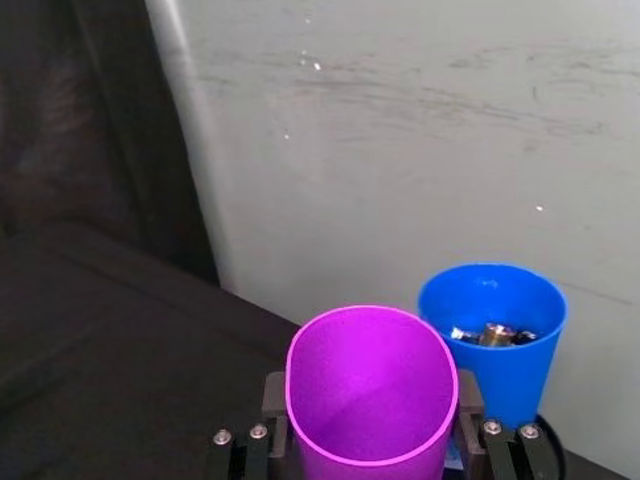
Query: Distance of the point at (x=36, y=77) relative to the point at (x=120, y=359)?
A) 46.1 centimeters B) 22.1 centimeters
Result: A) 46.1 centimeters
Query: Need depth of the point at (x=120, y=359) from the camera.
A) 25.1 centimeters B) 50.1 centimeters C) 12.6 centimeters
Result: B) 50.1 centimeters
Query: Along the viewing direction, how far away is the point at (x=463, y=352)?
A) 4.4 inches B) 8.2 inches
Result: B) 8.2 inches
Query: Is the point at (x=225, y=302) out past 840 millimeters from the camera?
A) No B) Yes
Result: A) No
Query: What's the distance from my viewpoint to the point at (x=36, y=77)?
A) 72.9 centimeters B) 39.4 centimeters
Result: A) 72.9 centimeters
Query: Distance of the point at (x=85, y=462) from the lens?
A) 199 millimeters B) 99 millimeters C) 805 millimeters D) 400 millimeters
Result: D) 400 millimeters
